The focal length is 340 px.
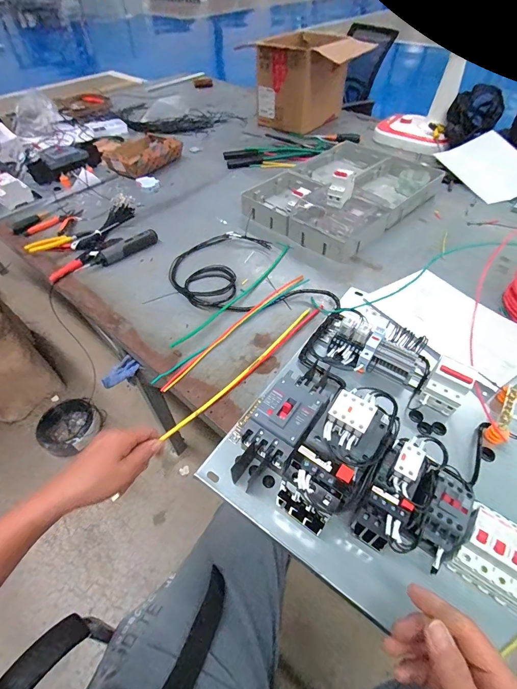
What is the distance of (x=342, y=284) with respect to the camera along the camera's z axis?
78.9cm

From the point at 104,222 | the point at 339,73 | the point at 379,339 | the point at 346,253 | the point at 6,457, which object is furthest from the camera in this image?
the point at 339,73

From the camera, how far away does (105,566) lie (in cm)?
95.4

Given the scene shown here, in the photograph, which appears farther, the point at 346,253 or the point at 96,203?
the point at 96,203

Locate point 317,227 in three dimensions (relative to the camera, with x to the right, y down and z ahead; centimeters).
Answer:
(14.4, -28.6, 83.1)

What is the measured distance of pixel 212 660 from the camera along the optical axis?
1.437ft

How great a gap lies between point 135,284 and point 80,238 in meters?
0.222

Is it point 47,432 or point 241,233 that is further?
point 47,432

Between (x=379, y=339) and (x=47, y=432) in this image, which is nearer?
(x=379, y=339)

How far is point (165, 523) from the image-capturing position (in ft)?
3.330

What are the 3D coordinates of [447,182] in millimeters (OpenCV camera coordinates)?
(581, -500, 1046)

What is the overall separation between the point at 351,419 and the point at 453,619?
188 millimetres

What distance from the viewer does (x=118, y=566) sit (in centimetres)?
95.3

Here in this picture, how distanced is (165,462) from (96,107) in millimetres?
1562

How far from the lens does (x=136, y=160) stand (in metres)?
1.079

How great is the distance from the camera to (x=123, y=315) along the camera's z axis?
2.313ft

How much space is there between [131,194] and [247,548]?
1.011 m

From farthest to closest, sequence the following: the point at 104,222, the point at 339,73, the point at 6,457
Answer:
the point at 339,73, the point at 6,457, the point at 104,222

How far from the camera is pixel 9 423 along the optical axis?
4.040ft

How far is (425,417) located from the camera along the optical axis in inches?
21.45

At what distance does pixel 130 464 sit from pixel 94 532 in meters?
0.795

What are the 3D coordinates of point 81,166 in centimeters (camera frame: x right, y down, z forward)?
(-54.7, -55.2, 105.2)

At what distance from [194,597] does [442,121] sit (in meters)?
1.518
